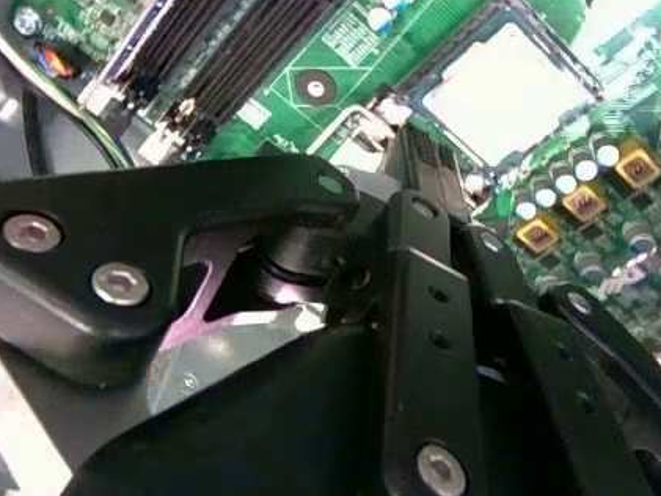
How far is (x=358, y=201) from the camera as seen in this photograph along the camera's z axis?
0.12 metres

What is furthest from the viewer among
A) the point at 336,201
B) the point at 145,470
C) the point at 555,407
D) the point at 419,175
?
the point at 419,175

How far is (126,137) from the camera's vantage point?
20.4cm

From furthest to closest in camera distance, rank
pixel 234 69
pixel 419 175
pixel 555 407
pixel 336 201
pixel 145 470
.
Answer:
pixel 234 69, pixel 419 175, pixel 336 201, pixel 555 407, pixel 145 470

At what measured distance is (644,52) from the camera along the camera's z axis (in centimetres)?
15.5

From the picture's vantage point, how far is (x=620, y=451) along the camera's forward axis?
0.08m

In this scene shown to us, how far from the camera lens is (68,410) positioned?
71 millimetres

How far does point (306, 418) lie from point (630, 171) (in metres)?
0.14

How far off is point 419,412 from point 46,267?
45 millimetres

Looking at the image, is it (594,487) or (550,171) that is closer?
(594,487)

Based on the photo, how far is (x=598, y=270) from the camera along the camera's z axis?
20.4cm

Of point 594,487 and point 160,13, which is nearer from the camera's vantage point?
point 594,487

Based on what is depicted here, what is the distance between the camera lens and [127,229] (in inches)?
3.26

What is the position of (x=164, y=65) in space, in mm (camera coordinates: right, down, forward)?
(-46, -51, 174)

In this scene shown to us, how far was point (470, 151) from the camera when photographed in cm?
17.7

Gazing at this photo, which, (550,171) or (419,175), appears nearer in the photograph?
(419,175)

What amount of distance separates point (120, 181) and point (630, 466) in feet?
0.26

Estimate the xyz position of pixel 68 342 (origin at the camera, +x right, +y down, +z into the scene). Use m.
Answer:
(-0.029, 0.010, 0.071)

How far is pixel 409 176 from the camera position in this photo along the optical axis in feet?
0.46

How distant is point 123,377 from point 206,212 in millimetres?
27

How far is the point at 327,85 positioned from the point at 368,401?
120 millimetres

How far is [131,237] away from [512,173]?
0.13m

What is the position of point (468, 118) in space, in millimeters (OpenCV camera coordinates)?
(38, -36, 168)
